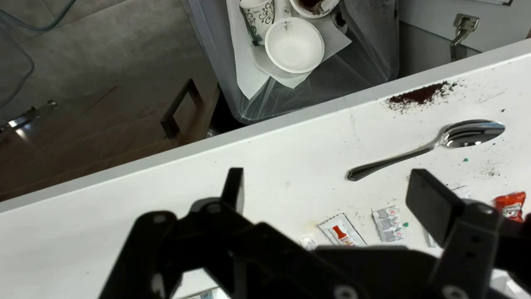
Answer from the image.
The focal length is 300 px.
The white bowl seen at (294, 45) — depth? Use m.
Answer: Around 0.805 metres.
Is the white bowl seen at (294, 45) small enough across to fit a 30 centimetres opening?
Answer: yes
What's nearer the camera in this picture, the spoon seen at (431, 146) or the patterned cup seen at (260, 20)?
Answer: The spoon is closest.
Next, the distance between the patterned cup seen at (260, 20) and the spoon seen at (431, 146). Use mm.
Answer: Roughly 559 millimetres.
